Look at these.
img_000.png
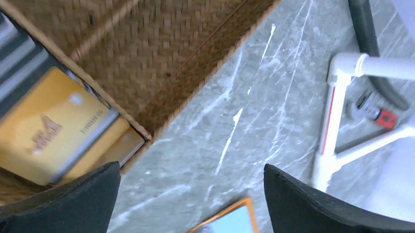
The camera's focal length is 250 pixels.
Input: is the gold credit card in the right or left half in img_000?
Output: left
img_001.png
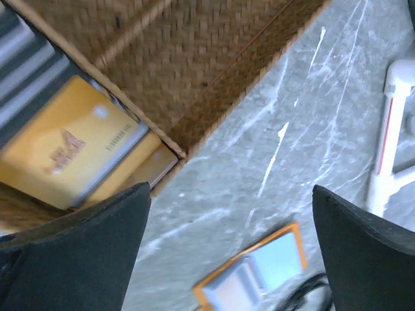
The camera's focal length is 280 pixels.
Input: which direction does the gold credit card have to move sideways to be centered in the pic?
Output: right
